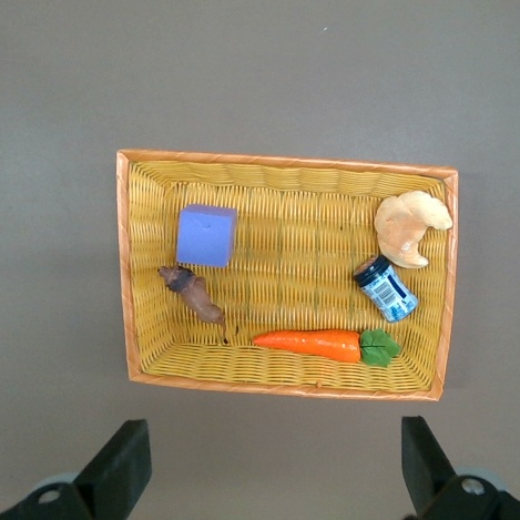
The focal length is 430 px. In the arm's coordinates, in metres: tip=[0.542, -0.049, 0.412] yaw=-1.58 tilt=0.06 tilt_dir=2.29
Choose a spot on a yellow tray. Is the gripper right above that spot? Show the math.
Yellow tray: at (282, 386)
Where the gripper would land: (307, 265)
Offset right in the picture ≈ -0.032 m
Offset up in the picture ≈ -0.143 m
Picture right, in the arm's axes = (cos(yaw), sin(yaw)) = (cos(-1.58), sin(-1.58)) = (-0.009, -1.000)
Picture up, in the arm's axes = (-sin(yaw), cos(yaw)) = (1.000, -0.009)
Move = offset right × picture right + offset up × picture up = -0.032 × (-0.009, -1.000) + (-0.143) × (1.000, -0.009) = (-0.143, 0.033) m
Target = tip + move = (0.542, -0.049) + (-0.143, 0.033) = (0.399, -0.016) m
Distance to move = √((-0.143)² + 0.033²) = 0.147 m
Lined up (within 0.02 m)? 0.147 ≥ 0.02, so no
